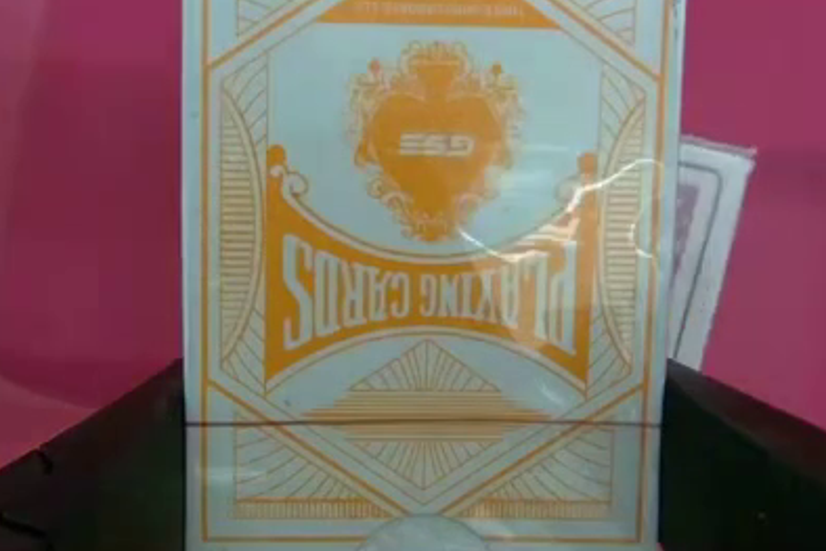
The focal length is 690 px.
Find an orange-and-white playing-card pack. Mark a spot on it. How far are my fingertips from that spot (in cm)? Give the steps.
Where the fingertips would meet: pixel (431, 395), depth ≈ 10.9 cm
Orange-and-white playing-card pack: pixel (428, 200), depth ≈ 8.9 cm
Ahead = object depth − fingertip depth = 8.9 − 10.9 = -2.0 cm
Right of the fingertips ≈ -0.2 cm
Down from the fingertips ≈ -2.9 cm
Straight-line distance = √(ahead² + right² + down²) = √((-2.0)² + (-0.2)² + (-2.9)²) = 3.5 cm
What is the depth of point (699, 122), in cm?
16.4
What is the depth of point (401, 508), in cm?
9.3
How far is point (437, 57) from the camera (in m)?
0.087
